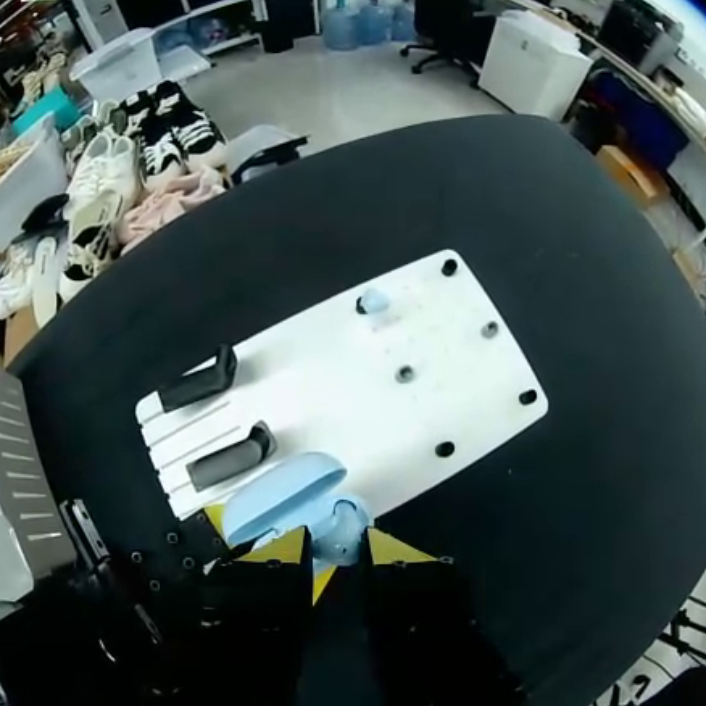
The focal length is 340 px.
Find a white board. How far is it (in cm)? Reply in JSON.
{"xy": [318, 376], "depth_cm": 24.4}
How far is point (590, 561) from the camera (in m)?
0.221
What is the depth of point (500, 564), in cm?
22.6
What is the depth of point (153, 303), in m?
0.270
